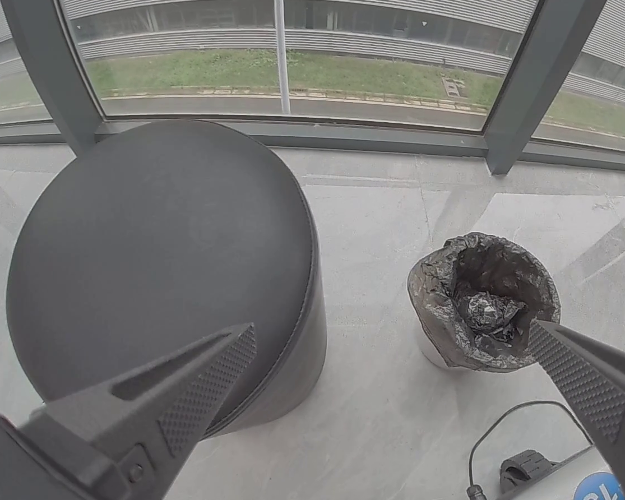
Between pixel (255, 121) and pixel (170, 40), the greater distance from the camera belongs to pixel (255, 121).
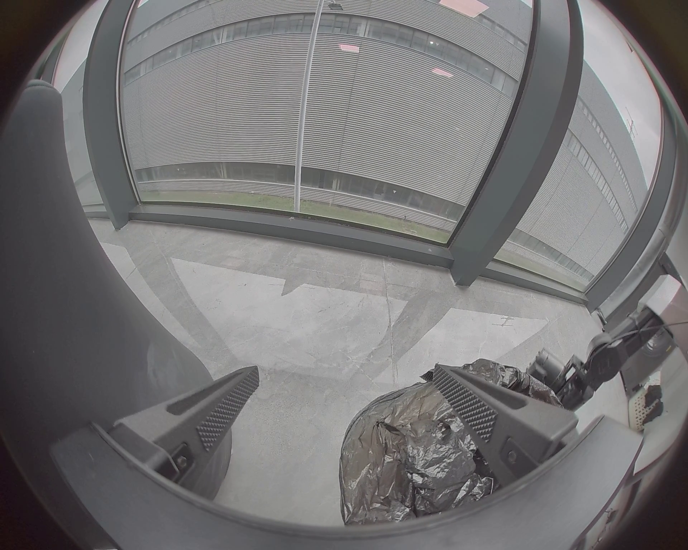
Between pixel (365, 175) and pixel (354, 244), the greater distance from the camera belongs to pixel (354, 244).
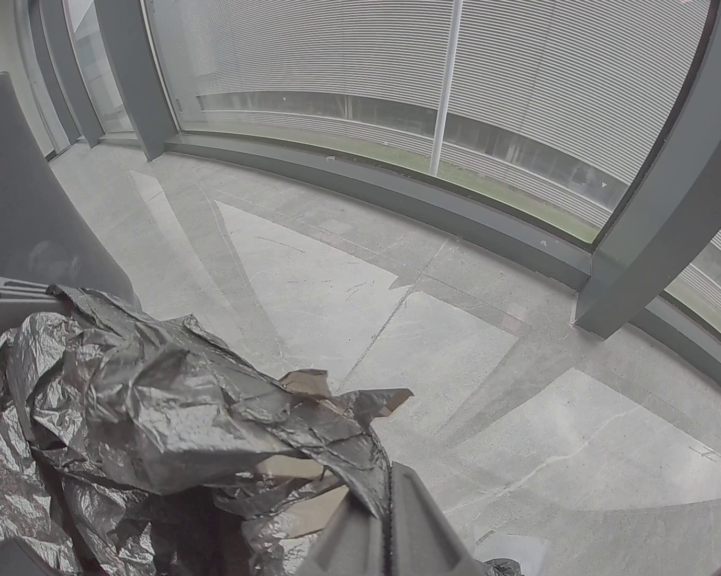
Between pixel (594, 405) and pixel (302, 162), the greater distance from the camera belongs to pixel (302, 162).
